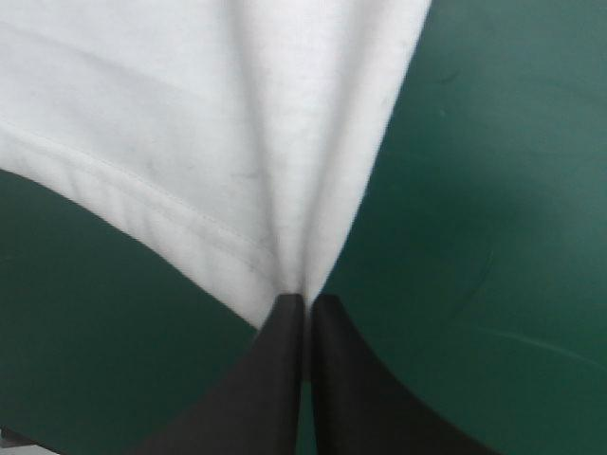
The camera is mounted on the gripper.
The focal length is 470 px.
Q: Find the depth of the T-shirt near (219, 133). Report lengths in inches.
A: ~6 in
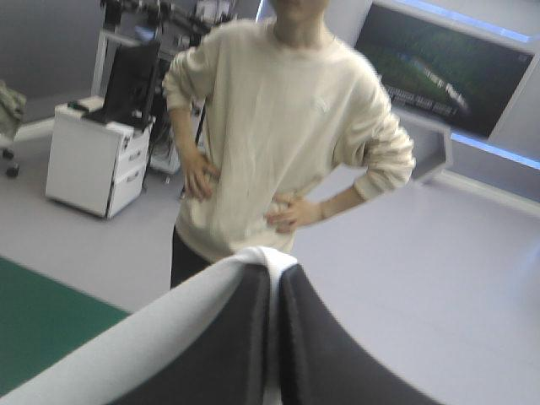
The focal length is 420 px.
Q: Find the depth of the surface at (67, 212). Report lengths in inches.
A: ~97 in
